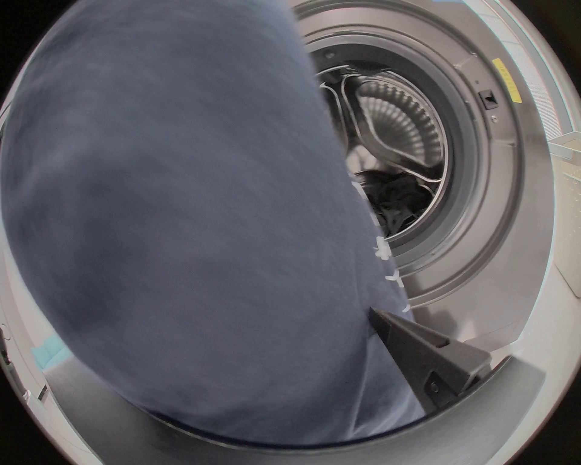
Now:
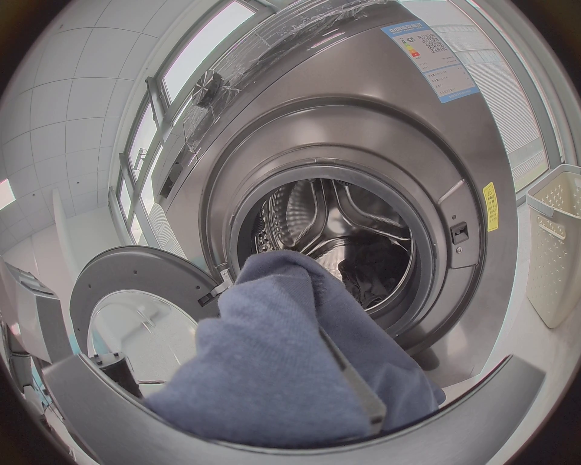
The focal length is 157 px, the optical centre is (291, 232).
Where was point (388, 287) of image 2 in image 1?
[421, 212]
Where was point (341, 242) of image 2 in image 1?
[361, 180]
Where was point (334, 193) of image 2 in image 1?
[354, 125]
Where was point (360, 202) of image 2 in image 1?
[382, 132]
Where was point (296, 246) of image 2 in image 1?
hidden
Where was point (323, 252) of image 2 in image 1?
hidden
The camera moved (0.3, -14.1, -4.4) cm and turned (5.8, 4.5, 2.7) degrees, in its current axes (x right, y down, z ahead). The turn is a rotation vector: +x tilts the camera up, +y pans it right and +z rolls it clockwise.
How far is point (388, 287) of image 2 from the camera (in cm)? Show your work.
In image 1: (421, 212)
Lens distortion: too large to triangulate
Depth: about 30.0 cm
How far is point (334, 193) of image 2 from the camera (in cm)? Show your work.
In image 1: (354, 125)
Lens distortion: too large to triangulate
Depth: about 43.4 cm
